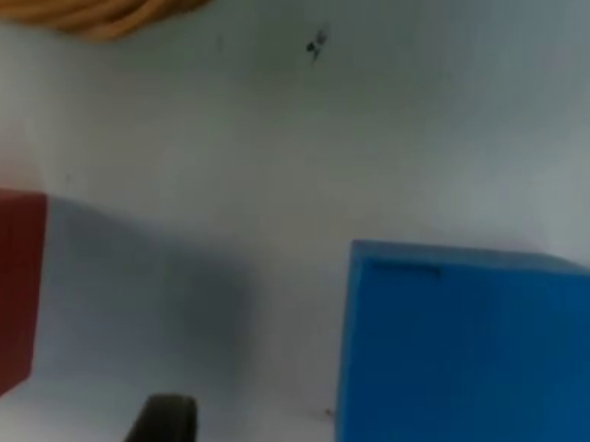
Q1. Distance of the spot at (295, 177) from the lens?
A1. ~23.4 centimetres.

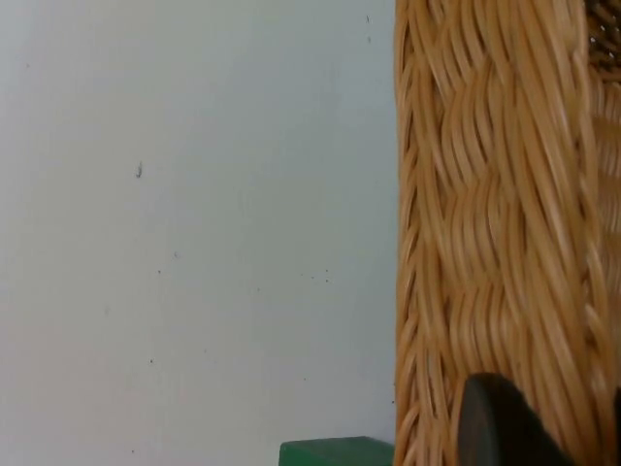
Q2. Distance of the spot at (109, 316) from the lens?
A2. ~23.7 centimetres.

